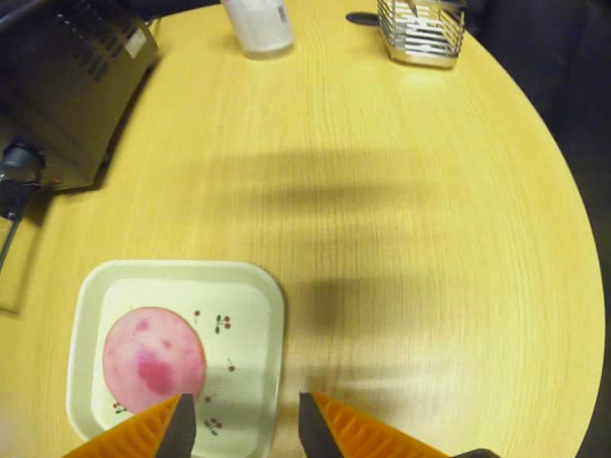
Is the bench at (x=394, y=225) more distant from the camera than 16 cm? Reply YES or NO.
YES
How much distance lies between the bench at (x=394, y=225) and point (x=333, y=347), point to point?
around 10.4 cm
The food at (x=152, y=359) is how far from the camera?
around 18.9 cm
For this image, is the camera closer to point (x=139, y=264) or not, when compared with point (x=399, y=145)? Reply YES or NO.
YES
I'd like the distance from the camera to the toaster oven at (x=44, y=92).
around 17.1 cm
Which is the far one, the pale cream tray at (x=251, y=295) or point (x=191, y=50)?
point (x=191, y=50)
